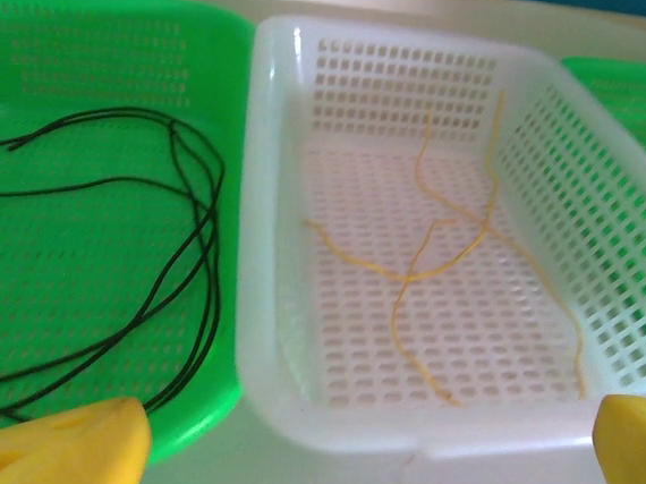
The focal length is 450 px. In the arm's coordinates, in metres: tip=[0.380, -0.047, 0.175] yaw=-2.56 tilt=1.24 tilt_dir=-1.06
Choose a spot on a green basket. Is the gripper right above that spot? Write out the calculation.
Green basket: at (84, 255)
Spot straight below the gripper: below the image
Error right in the image ≈ -0.164 m
Error up in the image ≈ 0.166 m
Image right, in the arm's axes = (cos(yaw), sin(yaw)) = (cos(-2.56), sin(-2.56)) = (-0.836, -0.549)
Image up, in the arm's axes = (-sin(yaw), cos(yaw)) = (0.549, -0.836)
Move = error right × image right + error up × image up = -0.164 × (-0.836, -0.549) + 0.166 × (0.549, -0.836) = (0.228, -0.049) m
New position = tip + move = (0.380, -0.047) + (0.228, -0.049) = (0.608, -0.096) m
Length of the move = √(0.228² + (-0.049)²) = 0.233 m
Lined up (within 0.02 m)? 0.233 ≥ 0.02, so no
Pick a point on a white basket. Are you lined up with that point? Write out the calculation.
White basket: at (343, 91)
Spot straight below the gripper: below the image
Error right in the image ≈ -0.004 m
Error up in the image ≈ 0.344 m
Image right, in the arm's axes = (cos(yaw), sin(yaw)) = (cos(-2.56), sin(-2.56)) = (-0.836, -0.549)
Image up, in the arm's axes = (-sin(yaw), cos(yaw)) = (0.549, -0.836)
Move = error right × image right + error up × image up = -0.004 × (-0.836, -0.549) + 0.344 × (0.549, -0.836) = (0.192, -0.285) m
New position = tip + move = (0.380, -0.047) + (0.192, -0.285) = (0.572, -0.332) m
Length of the move = √(0.192² + (-0.285)²) = 0.344 m
Lined up (within 0.02 m)? 0.344 ≥ 0.02, so no
